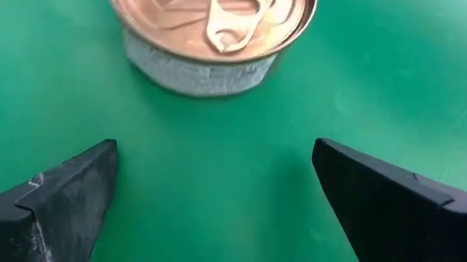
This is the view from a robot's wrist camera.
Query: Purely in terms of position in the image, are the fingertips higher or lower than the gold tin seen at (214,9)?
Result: Lower
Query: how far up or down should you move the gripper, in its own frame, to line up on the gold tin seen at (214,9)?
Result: Up by 0.054 m
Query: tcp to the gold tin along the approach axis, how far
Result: 0.007 m
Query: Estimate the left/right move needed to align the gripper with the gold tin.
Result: Left by 0.005 m
